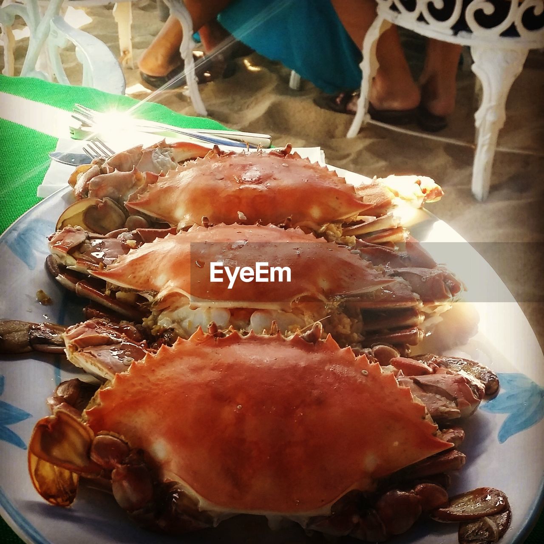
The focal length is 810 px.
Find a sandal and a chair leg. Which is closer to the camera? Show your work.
Sandal: pixel (350, 108), depth ≈ 187.7 cm
Chair leg: pixel (491, 106), depth ≈ 169.8 cm
Compare the depths: 169.8 < 187.7
Closer to the camera: chair leg
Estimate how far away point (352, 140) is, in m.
1.953
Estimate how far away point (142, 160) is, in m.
2.330
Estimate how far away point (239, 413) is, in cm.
150.7
